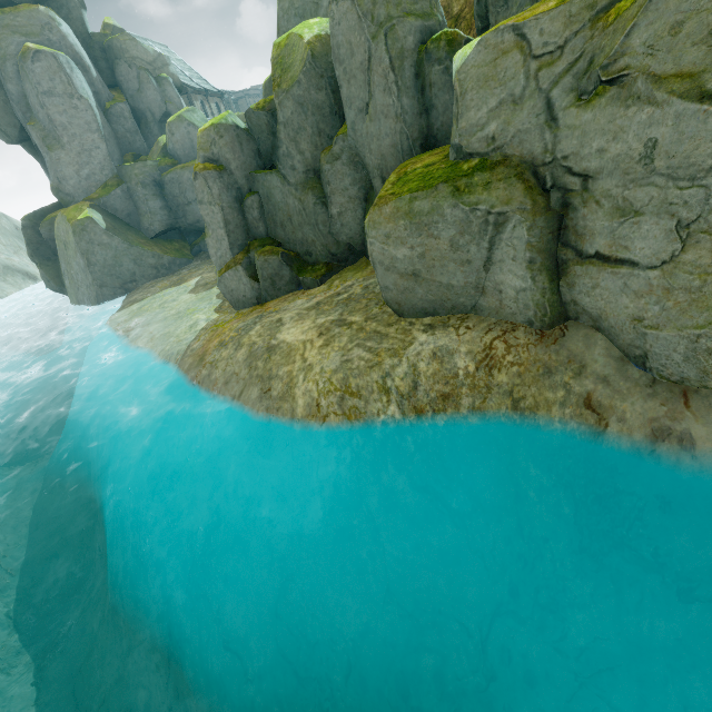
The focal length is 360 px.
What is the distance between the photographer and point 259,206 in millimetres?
12164

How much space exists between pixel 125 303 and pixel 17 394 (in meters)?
11.3

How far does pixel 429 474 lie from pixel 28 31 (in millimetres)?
35095

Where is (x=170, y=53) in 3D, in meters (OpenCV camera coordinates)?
(-21.14, -34.47, 40.62)

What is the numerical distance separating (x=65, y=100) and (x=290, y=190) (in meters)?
22.6

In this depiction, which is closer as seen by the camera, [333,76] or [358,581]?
[358,581]

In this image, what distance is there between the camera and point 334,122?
1002 cm

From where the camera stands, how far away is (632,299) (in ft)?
17.0

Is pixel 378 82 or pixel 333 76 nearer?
pixel 378 82

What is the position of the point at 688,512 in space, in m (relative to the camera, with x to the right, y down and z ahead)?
(4.45, 2.10, 4.77)

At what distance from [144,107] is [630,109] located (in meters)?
34.2

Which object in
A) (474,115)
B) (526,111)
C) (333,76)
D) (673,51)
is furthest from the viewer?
(333,76)

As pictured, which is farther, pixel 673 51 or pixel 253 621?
pixel 253 621

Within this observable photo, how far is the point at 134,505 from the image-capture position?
962 centimetres

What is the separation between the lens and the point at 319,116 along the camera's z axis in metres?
9.97

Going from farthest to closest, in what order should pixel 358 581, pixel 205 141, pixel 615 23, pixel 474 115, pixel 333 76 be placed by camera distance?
pixel 205 141 → pixel 333 76 → pixel 358 581 → pixel 474 115 → pixel 615 23

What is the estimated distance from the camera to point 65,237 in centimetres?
2347

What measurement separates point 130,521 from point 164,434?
7.71 feet

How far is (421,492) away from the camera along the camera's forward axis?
22.1 feet

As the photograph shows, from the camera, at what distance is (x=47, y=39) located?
892 inches

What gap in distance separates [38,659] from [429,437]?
1427cm

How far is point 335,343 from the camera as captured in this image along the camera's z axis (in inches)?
322

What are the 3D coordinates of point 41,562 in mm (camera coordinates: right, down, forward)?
(-12573, 8256, 14242)
